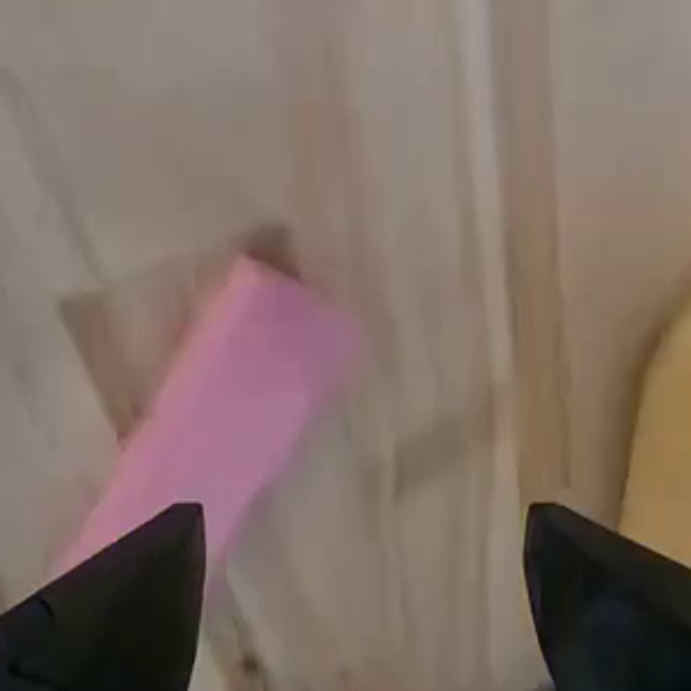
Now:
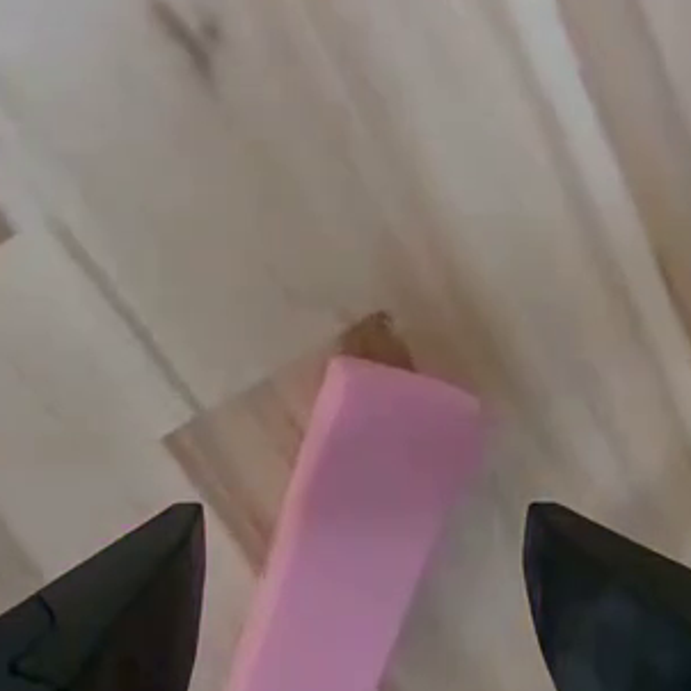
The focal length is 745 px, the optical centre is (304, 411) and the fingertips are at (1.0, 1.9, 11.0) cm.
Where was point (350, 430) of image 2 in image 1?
[245, 329]
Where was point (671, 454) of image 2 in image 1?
[475, 389]
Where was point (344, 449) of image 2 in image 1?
[236, 346]
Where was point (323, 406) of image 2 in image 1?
[224, 301]
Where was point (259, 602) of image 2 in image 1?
[123, 473]
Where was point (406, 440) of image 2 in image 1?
[292, 344]
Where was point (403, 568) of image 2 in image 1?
[261, 458]
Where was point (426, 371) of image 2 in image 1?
[311, 286]
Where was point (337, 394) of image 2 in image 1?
[241, 295]
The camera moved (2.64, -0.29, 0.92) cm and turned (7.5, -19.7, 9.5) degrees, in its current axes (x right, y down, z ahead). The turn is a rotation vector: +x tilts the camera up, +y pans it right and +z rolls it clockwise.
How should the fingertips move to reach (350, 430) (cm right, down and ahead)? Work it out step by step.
Same point in image 1: (245, 329)
Lens distortion: small
Corrected for the turn = (245, 329) rotated by (-7.5, 19.7, -9.5) degrees = (500, 416)
Parallax in x = 500 - 350 = 150 px
Pixels from centre = 500 - 304 = 196 px
Depth = (focal length * move right - pixels from centre * move ahead) / parallax = (745 * 2.64 - 196 * 0.92) / 150 = (1966.8 - 180.32) / 150 = 1786.48 / 150 = 11.9 cm
Right of the camera = (x - centre x) * depth / focal length = (350 - 304) * 11.9 / 745 = 0.7 cm
Down from the camera = (y - centre y) * depth / focal length = (430 - 411) * 11.9 / 745 = 0.3 cm
Offset = (right, down, depth) - fingertips = (0.7, 0.3, 11.9) - (1.0, 1.9, 11.0) = (-0.3, -1.6, 0.9) cm
Between the fingers? maybe
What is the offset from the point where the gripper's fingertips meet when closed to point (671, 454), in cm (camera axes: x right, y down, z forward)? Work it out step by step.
Same point in image 1: (475, 389)
Lens distortion: small
Corrected for the turn = (475, 389) rotated by (-7.5, 19.7, -9.5) degrees = (782, 435)
Parallax in x = 782 - 671 = 111 px
Pixels from centre = 782 - 304 = 478 px
Depth = (focal length * move right - pixels from centre * move ahead) / parallax = (745 * 2.64 - 478 * 0.92) / 111 = (1966.8 - 439.76) / 111 = 1527.04 / 111 = 13.8 cm
Right of the camera = (x - centre x) * depth / focal length = (671 - 304) * 13.8 / 745 = 6.8 cm
Down from the camera = (y - centre y) * depth / focal length = (454 - 411) * 13.8 / 745 = 0.8 cm
Offset = (right, down, depth) - fingertips = (6.8, 0.8, 13.8) - (1.0, 1.9, 11.0) = (5.8, -1.1, 2.8) cm
Between the fingers? no
